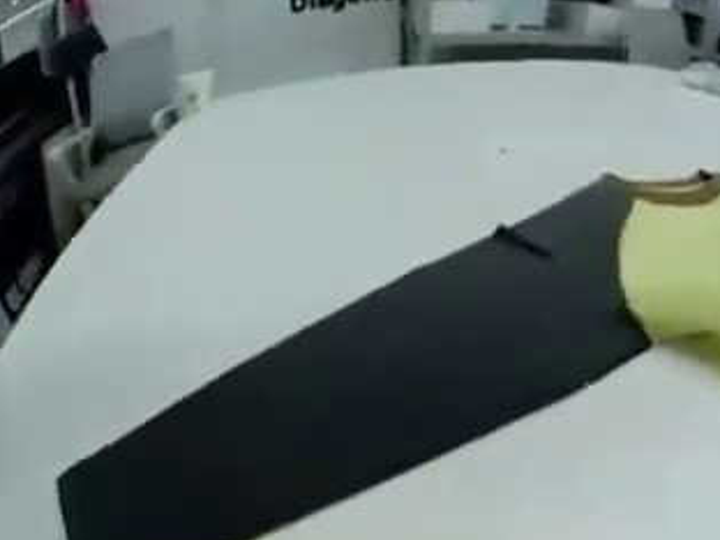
Input: What's the camera depth reading for point (107, 137) (cm)?
Output: 205.6 cm
Input: Tell me by how much point (647, 31) is farther from the camera than point (705, 296). I need it in cm.
Output: 160.2 cm
Input: How far does the camera sit from point (506, 208) (cm)?
Output: 37.7 cm
